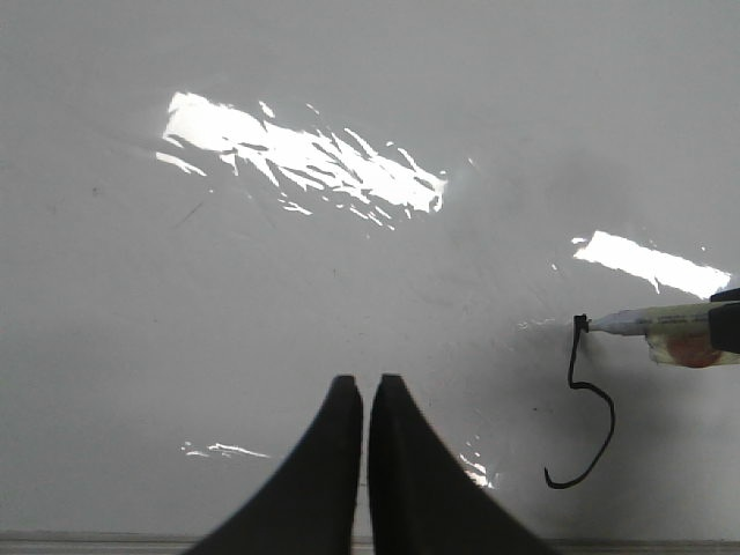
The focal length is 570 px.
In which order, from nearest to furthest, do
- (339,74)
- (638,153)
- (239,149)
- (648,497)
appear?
(239,149) → (339,74) → (648,497) → (638,153)

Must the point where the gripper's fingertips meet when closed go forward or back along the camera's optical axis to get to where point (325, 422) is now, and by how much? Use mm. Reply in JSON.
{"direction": "back", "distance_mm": 25}

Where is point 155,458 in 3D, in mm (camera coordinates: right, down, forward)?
(-83, 79, 222)

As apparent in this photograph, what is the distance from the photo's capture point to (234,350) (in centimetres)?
24.4

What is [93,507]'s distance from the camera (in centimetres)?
20.9

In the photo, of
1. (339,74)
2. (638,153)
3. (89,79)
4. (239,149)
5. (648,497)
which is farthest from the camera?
(638,153)

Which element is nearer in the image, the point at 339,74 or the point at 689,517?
the point at 339,74

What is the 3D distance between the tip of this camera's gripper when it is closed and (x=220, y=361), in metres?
0.139

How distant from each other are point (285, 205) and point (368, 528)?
0.182m

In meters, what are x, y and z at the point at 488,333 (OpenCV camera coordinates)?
(0.065, 0.044, 0.315)

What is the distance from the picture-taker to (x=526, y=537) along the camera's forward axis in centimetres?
6.5

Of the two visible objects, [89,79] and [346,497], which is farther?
[89,79]

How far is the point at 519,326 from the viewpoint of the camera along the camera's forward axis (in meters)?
0.328

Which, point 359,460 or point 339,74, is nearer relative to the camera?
point 359,460

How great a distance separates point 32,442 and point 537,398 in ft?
0.809

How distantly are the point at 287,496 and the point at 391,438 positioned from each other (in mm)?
21

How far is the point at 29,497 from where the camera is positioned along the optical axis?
200 millimetres

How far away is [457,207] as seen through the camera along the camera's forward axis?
0.319 m

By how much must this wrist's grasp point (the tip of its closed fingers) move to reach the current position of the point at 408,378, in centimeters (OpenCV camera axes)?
(1.9, 2.9, 16.8)

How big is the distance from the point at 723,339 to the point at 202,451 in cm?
26.1

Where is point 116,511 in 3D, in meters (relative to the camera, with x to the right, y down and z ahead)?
(-0.094, 0.095, 0.213)

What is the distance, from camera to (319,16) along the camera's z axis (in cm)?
29.6

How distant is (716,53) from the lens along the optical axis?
0.489m

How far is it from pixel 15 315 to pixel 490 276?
0.227 meters

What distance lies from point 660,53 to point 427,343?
0.320 meters

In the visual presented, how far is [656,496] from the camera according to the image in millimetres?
362

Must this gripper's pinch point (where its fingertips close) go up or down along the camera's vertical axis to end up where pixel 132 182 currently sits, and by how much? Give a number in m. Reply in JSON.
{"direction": "up", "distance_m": 0.063}
